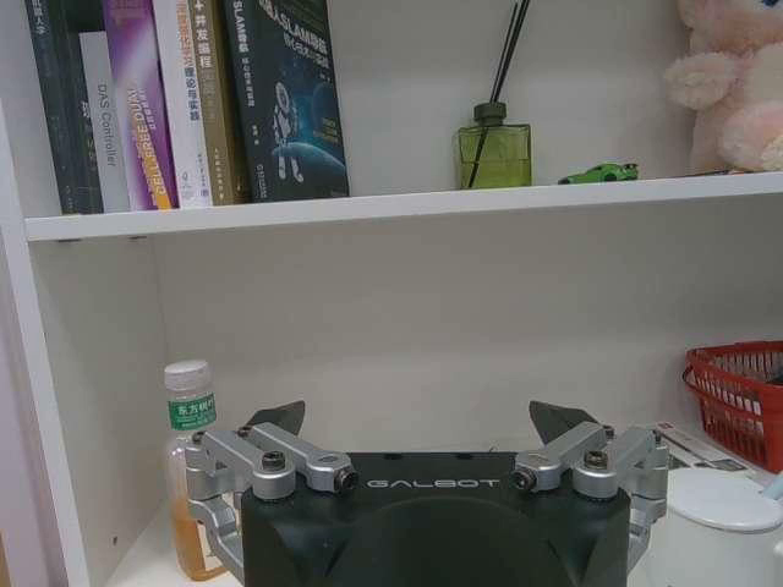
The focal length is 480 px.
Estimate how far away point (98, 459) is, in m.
0.461
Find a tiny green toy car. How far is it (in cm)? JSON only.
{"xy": [609, 171], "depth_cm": 44.4}
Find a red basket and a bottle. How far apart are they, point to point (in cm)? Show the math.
Red basket: pixel (740, 406), depth: about 57.8 cm
Bottle: pixel (493, 149), depth: about 60.0 cm
Offset in the image plane: about 43.2 cm
Depth offset = 60.0 - 57.8 = 2.2 cm
Total distance = sqrt(offset in the image plane^2 + depth offset^2) = sqrt(43.2^2 + 2.2^2) = 43.3 cm
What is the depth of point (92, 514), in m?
0.445
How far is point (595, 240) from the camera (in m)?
0.666
